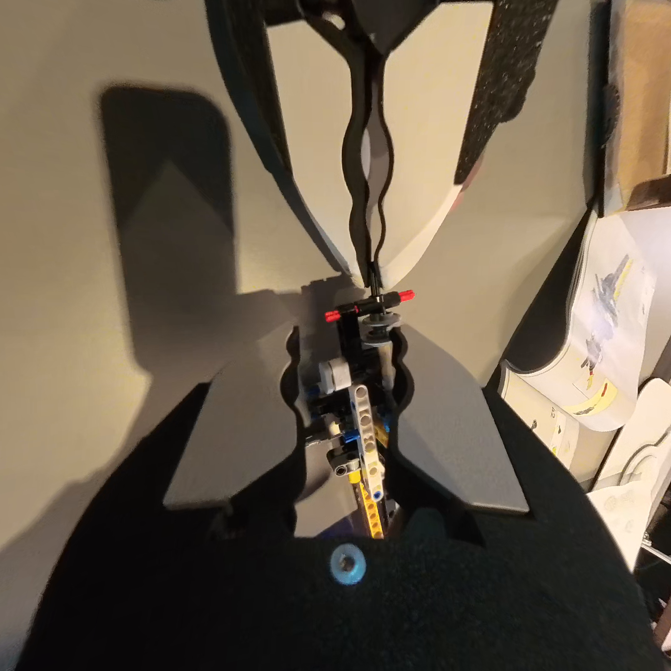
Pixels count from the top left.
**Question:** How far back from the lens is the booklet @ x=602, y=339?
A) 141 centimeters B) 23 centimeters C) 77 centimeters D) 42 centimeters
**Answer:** B)

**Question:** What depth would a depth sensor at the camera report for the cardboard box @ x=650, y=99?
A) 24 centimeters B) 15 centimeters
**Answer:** A)

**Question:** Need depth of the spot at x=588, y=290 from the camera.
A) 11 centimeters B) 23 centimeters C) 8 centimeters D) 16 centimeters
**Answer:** B)

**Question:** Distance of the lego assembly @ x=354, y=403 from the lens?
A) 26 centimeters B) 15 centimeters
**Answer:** B)

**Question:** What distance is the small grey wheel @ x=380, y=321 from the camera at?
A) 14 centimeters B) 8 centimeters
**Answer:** A)

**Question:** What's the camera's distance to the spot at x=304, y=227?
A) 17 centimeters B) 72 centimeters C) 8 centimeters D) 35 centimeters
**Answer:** A)

